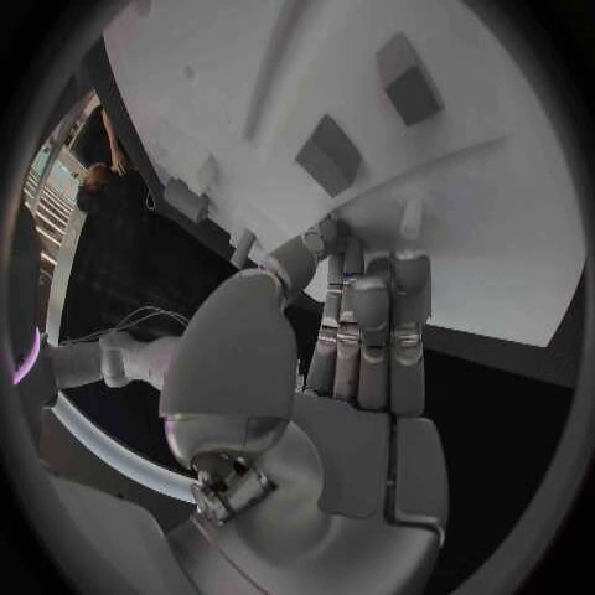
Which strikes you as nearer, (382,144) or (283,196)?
(382,144)

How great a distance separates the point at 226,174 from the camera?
126mm

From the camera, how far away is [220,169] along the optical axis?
123 millimetres

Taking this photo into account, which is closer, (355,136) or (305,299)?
(355,136)

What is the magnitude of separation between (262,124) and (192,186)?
0.121 metres

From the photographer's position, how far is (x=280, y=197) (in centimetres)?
11.9

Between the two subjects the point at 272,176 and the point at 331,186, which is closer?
the point at 331,186

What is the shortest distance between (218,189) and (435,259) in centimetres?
20.3

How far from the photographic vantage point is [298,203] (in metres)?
0.115

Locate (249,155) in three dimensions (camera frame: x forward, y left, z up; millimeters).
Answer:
(96, 34, 77)

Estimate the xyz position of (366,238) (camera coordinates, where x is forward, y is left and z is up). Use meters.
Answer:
(0.112, -0.048, 0.034)

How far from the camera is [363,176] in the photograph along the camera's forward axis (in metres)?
0.067

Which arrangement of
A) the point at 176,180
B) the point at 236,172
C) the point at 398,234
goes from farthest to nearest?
the point at 176,180, the point at 236,172, the point at 398,234

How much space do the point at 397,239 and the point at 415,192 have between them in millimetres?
36

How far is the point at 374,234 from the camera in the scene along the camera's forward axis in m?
0.104

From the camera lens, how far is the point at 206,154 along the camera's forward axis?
107 millimetres

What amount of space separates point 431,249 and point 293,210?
0.101 metres

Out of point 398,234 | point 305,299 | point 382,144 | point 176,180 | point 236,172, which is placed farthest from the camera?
point 305,299

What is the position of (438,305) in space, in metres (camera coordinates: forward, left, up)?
(0.125, -0.130, -0.007)

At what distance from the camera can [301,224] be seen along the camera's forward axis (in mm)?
137

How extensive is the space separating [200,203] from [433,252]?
0.777ft

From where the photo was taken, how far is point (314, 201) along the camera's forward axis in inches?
4.09

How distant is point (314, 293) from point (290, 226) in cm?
17.5
